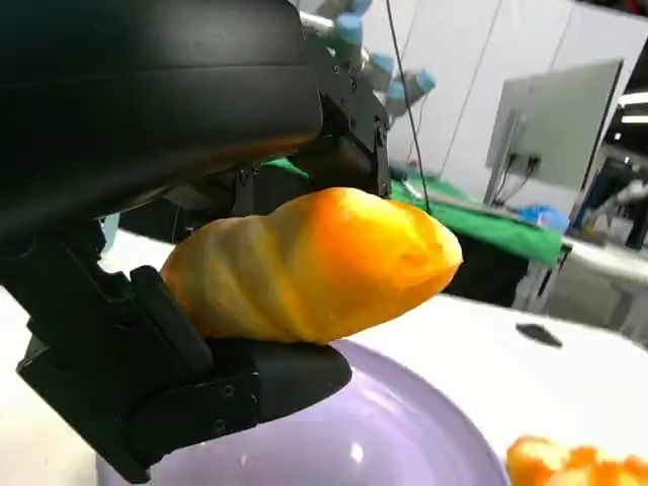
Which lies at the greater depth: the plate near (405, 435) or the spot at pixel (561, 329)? The spot at pixel (561, 329).
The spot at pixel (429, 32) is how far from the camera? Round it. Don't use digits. One hundred ninety-one centimetres.
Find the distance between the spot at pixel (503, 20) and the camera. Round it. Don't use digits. One hundred ninety centimetres.
